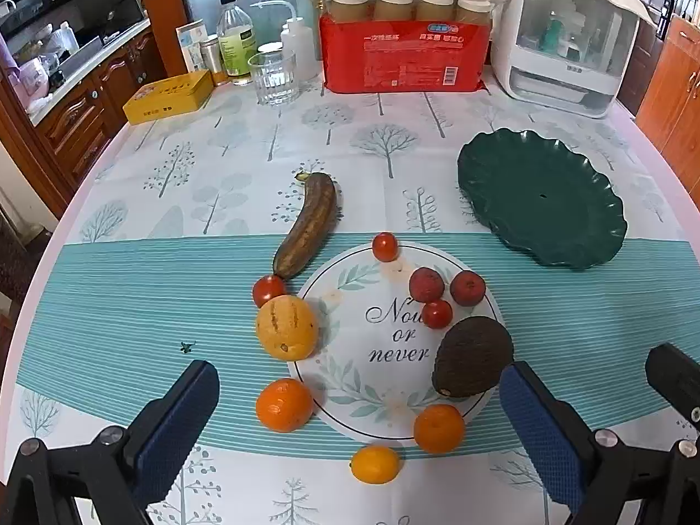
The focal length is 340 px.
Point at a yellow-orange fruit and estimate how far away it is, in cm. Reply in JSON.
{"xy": [286, 327], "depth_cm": 25.8}
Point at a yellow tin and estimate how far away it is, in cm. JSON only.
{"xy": [169, 98], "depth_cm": 52.8}
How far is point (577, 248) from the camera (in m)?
0.331
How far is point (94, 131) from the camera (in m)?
1.154
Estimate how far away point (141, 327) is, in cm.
31.3
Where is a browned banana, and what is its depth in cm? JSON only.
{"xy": [308, 222], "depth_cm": 33.8}
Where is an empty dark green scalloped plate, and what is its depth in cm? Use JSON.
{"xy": [542, 198], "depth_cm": 38.3}
